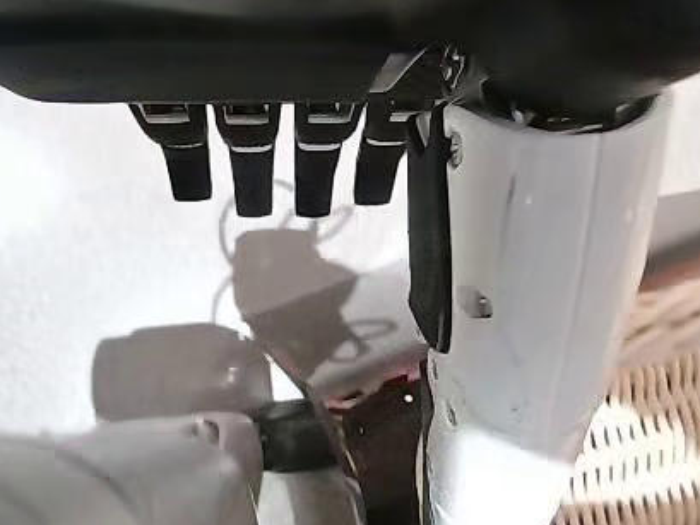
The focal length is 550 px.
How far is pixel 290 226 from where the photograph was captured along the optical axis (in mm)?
536

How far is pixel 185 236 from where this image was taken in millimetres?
516

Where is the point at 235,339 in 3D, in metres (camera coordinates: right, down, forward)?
(-0.109, 0.073, 0.517)

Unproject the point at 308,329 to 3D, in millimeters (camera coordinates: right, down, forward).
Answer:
(-40, 64, 533)

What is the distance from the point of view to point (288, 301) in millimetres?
530

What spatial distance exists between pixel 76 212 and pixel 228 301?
16.6cm

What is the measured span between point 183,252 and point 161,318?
66 millimetres

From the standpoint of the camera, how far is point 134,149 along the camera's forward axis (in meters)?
0.51

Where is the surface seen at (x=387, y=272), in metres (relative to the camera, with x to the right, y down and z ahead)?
(0.036, 0.010, 0.551)

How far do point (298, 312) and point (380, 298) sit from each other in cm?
8.2

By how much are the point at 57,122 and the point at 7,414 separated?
0.27 m

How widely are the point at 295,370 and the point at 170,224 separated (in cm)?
18.2

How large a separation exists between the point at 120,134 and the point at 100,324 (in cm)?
18.1

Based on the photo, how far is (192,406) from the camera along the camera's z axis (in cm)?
50.4

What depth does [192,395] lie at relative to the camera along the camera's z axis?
0.50 m

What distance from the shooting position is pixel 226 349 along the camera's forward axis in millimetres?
515

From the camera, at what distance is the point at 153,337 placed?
50.2 cm

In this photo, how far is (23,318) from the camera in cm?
47.8
